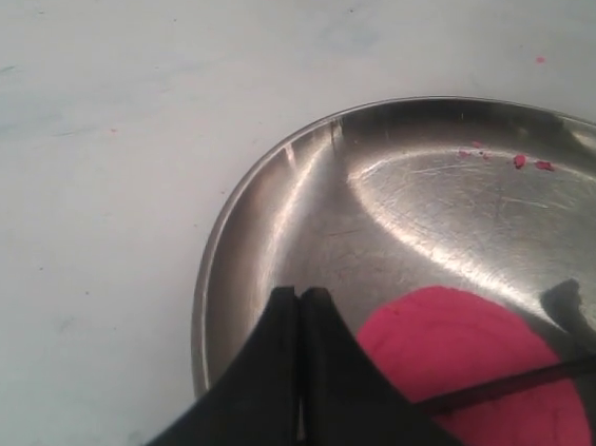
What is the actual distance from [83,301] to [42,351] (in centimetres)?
2.0

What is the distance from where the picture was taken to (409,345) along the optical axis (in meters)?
0.15

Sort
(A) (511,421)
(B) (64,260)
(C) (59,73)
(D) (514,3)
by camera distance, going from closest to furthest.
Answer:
(A) (511,421), (B) (64,260), (C) (59,73), (D) (514,3)

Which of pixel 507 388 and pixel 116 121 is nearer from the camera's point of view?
pixel 507 388

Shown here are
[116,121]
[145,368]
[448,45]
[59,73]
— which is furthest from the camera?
[448,45]

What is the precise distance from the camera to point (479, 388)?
0.443ft

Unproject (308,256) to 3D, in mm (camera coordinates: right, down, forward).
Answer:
(4, 13, 196)

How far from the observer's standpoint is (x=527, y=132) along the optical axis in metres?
0.26

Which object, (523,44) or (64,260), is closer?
(64,260)

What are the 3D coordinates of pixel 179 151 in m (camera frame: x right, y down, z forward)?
(-0.054, -0.033, 0.235)

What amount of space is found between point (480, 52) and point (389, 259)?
214 millimetres

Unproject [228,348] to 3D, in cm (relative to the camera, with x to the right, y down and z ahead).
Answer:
(-2.2, 3.9, 16.6)

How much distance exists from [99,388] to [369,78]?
0.23 meters

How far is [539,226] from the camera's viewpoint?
0.741ft

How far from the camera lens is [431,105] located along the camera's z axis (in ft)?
0.84

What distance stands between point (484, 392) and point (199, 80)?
0.702ft

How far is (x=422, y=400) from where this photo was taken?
0.13 m

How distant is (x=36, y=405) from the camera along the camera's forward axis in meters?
0.15

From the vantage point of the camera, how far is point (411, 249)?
0.21 metres

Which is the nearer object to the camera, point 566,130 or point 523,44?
point 566,130

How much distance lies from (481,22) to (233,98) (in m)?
0.22

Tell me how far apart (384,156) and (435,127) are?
0.112ft

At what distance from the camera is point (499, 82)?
32.0 centimetres
